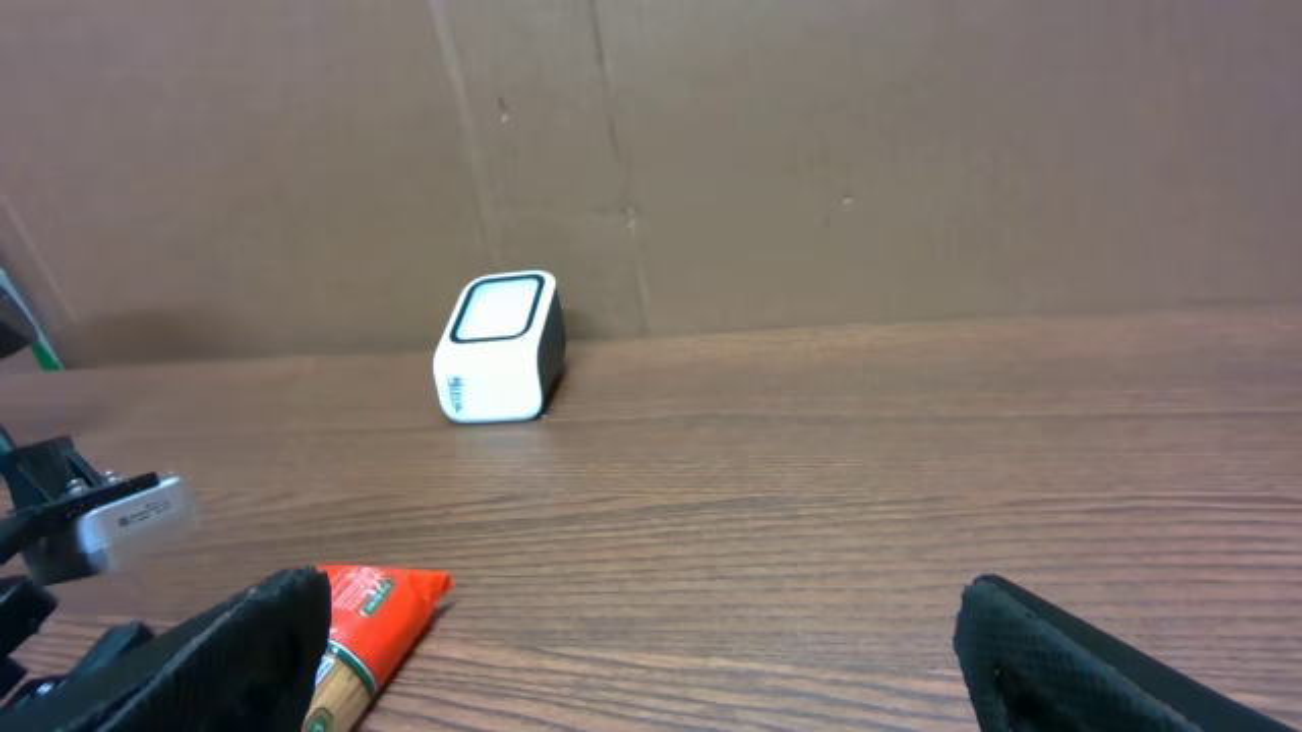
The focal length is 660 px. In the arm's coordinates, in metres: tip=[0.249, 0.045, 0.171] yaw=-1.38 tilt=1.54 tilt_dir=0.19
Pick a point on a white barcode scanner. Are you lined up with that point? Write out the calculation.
White barcode scanner: pixel (499, 356)
Spot straight below the gripper: below the picture
Offset right in the picture ≈ -0.136 m
Offset up in the picture ≈ 0.394 m
Picture right, in the arm's axes = (cos(yaw), sin(yaw)) = (cos(-1.38), sin(-1.38)) = (0.190, -0.982)
Picture up, in the arm's axes = (-sin(yaw), cos(yaw)) = (0.982, 0.190)
Move = offset right × picture right + offset up × picture up = -0.136 × (0.190, -0.982) + 0.394 × (0.982, 0.190) = (0.361, 0.208) m
Goal = tip + move = (0.249, 0.045) + (0.361, 0.208) = (0.610, 0.253) m
Distance to move = √(0.361² + 0.208²) = 0.417 m
Lined up (within 0.02 m)? 0.417 ≥ 0.02, so no
